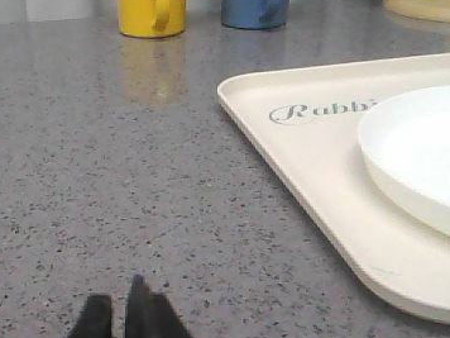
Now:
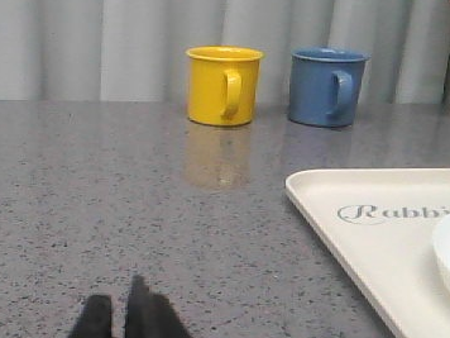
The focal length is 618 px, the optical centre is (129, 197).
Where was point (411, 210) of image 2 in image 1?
[340, 106]
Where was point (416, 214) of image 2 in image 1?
[345, 109]
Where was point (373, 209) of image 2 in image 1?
[303, 108]
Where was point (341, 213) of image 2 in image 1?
[273, 115]
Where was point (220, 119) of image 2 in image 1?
[152, 31]
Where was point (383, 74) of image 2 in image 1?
out of view
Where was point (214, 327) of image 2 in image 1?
[148, 241]
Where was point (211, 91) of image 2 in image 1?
[140, 2]
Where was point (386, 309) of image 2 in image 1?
[313, 205]
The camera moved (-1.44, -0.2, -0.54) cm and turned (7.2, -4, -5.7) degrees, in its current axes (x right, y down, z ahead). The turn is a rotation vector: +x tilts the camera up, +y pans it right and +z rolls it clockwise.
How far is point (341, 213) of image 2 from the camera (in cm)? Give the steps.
In image 1: (273, 115)
Lens distortion: small
Corrected for the turn = (273, 115) rotated by (-7.2, 4, 5.7) degrees = (322, 209)
Parallax in x = 322 - 341 = -19 px
Pixels from centre = 322 - 129 = 193 px
Depth = (focal length × move right - pixels from centre × move ahead) / parallax = (618 × (-1.44) - 193 × (-0.54)) / (-19) = (-889.92 - (-104.22)) / (-19) = -785.7 / (-19) = 41.4 cm
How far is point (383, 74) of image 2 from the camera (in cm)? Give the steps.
In image 1: out of view, so can't triangulate
Depth by eye ≈ 72.3 cm
